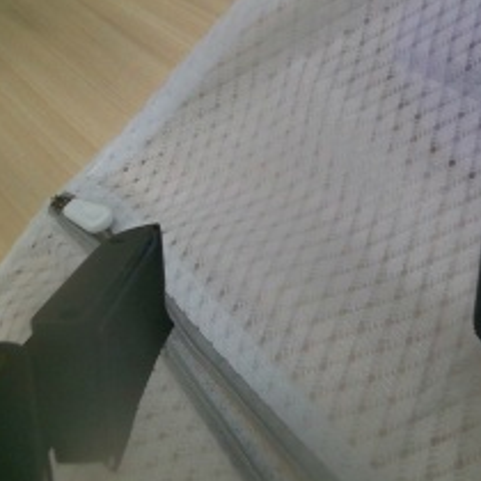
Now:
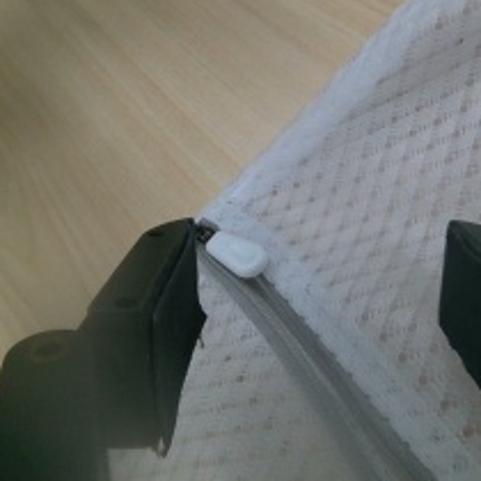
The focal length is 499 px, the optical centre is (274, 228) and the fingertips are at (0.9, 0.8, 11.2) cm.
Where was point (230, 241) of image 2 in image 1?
[83, 206]
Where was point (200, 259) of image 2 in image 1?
[60, 224]
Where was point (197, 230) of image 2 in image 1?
[57, 199]
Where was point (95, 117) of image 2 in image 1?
out of view
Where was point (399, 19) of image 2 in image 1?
[225, 19]
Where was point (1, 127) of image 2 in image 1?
out of view
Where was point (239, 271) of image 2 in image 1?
[89, 227]
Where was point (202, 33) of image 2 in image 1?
[72, 42]
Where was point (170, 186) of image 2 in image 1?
[39, 169]
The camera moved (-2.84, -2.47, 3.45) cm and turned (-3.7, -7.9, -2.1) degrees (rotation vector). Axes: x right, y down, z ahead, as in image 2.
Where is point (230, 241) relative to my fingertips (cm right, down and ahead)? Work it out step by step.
In image 1: (83, 206)
Lens distortion: small
With the camera's turn undone = (83, 206) rotated by (3.7, 7.9, 2.1) degrees = (159, 170)
Disparity in x = 159 - 230 = -71 px
Pixels from centre = 159 - 274 = -115 px
Depth = (focal length * move right - pixels from centre * move ahead) / disparity = (499 * (-2.84) - (-115) * 3.45) / (-71) = (-1417.16 - (-396.75)) / (-71) = -1020.41 / (-71) = 14.4 cm
Right of the camera = (x - centre x) * depth / focal length = (230 - 274) * 14.4 / 499 = -1.3 cm
Down from the camera = (y - centre y) * depth / focal length = (241 - 228) * 14.4 / 499 = 0.4 cm
Offset = (right, down, depth) - fingertips = (-1.3, 0.4, 14.4) - (0.9, 0.8, 11.2) = (-2.2, -0.4, 3.2) cm
Between the fingers? no
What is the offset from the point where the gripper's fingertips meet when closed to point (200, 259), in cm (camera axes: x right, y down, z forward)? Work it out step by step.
In image 1: (60, 224)
Lens distortion: small
With the camera's turn undone = (60, 224) rotated by (3.7, 7.9, 2.1) degrees = (138, 186)
Disparity in y = 186 - 259 = -73 px
Pixels from centre = 186 - 228 = -42 px
Depth = (focal length * move down - pixels from centre * move ahead) / disparity = (499 * (-2.47) - (-42) * 3.45) / (-73) = (-1232.53 - (-144.9)) / (-73) = -1087.63 / (-73) = 14.9 cm
Right of the camera = (x - centre x) * depth / focal length = (200 - 274) * 14.9 / 499 = -2.2 cm
Down from the camera = (y - centre y) * depth / focal length = (259 - 228) * 14.9 / 499 = 0.9 cm
Offset = (right, down, depth) - fingertips = (-2.2, 0.9, 14.9) - (0.9, 0.8, 11.2) = (-3.1, 0.1, 3.7) cm
Between the fingers? no
